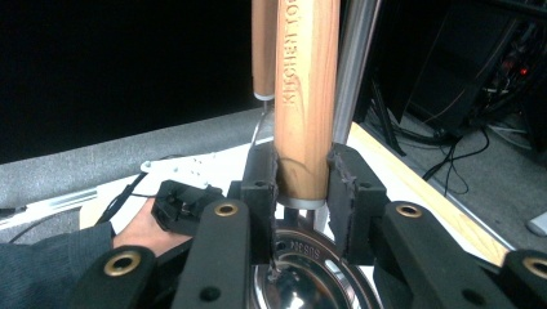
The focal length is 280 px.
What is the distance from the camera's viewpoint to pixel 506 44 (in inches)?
44.19

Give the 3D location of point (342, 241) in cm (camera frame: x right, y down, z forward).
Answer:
(2.1, 2.6, 8.3)

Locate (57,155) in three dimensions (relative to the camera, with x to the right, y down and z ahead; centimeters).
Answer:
(-108.7, 0.0, 140.4)

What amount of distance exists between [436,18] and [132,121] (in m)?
1.390

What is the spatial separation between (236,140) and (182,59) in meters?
0.498

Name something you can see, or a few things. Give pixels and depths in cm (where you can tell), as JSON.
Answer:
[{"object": "bowl", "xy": [310, 276]}, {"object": "floor", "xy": [465, 148], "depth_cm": 152.3}]

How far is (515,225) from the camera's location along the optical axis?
3.820ft

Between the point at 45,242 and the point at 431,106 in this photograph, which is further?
the point at 431,106

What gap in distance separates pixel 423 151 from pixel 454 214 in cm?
114.8

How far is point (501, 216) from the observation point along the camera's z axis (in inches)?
47.10

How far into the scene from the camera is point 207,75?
1.279m

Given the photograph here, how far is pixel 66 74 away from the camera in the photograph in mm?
1019

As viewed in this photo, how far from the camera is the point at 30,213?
1.179 metres

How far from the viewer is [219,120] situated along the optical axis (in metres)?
1.619

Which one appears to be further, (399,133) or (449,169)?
(399,133)

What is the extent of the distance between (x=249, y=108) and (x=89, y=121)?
29.37 inches

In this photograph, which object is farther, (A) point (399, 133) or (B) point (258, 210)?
(A) point (399, 133)

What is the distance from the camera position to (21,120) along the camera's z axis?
3.474 feet
